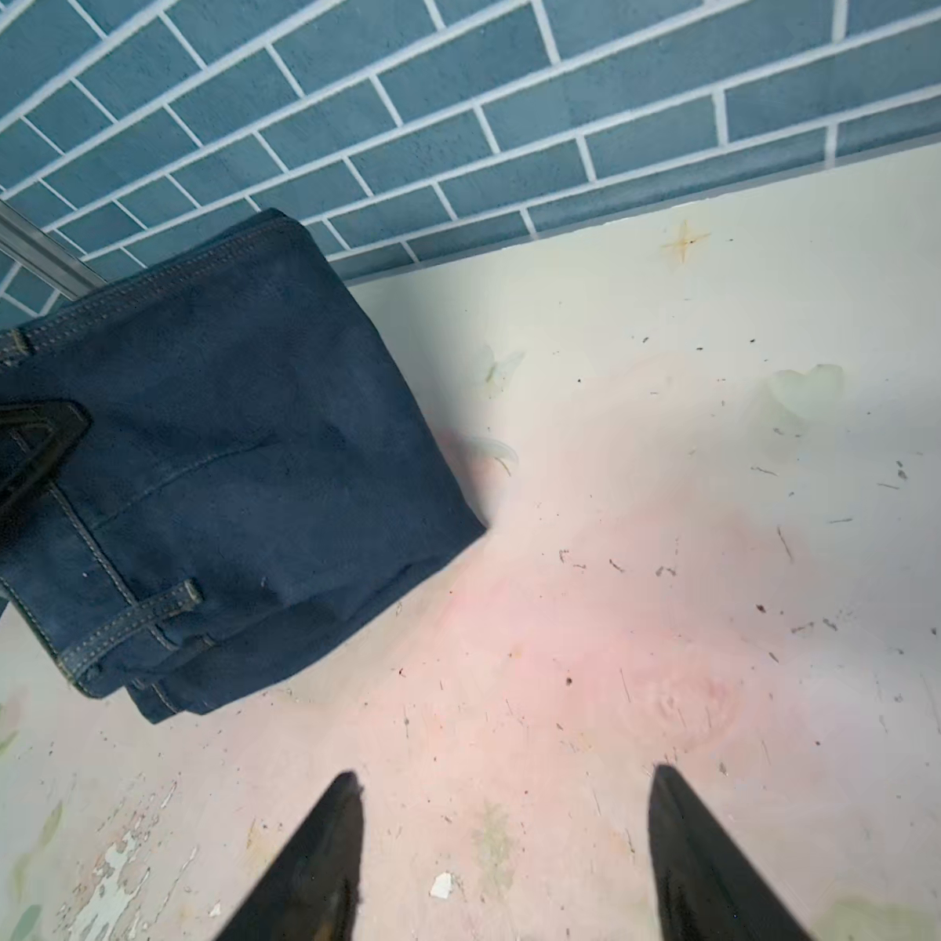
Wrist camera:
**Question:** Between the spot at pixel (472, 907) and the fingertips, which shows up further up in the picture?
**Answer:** The fingertips are further up in the picture.

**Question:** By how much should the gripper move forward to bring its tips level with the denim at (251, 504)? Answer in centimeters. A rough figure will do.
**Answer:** Roughly 18 centimeters.

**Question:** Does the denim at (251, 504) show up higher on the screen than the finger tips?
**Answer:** Yes.

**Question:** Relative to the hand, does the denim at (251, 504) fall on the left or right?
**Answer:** Should be left.

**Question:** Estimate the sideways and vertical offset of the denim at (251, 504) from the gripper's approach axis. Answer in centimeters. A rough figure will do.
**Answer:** You'd move 12 centimeters to the left and 4 centimeters down.

